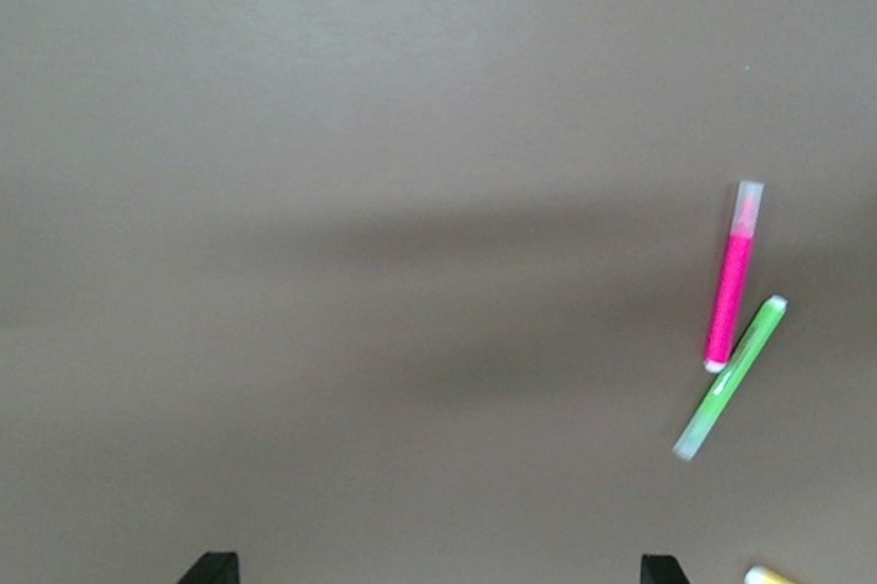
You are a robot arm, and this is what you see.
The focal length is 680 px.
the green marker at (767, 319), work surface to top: 0.016 m.
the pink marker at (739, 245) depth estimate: 0.447 m.
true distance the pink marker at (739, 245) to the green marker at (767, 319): 0.056 m.
